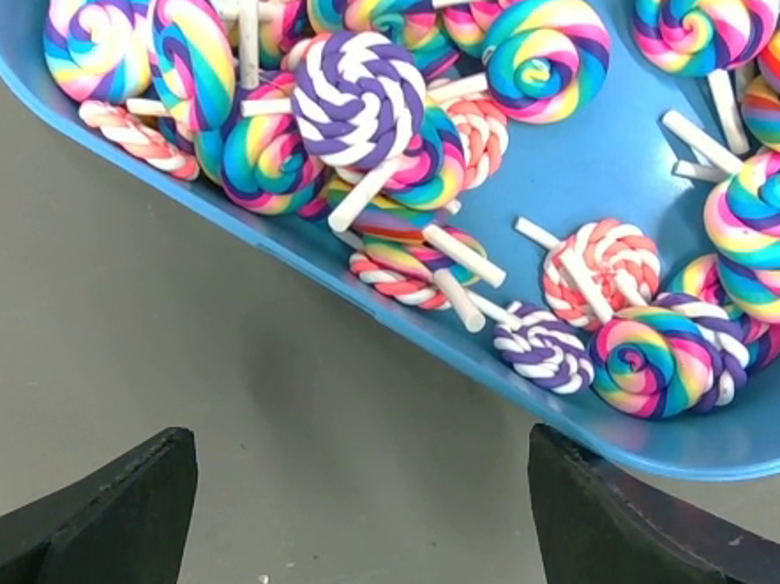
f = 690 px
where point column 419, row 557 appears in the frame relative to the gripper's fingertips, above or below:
below
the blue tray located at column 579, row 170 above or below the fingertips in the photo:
above
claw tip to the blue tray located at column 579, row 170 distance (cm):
9.3
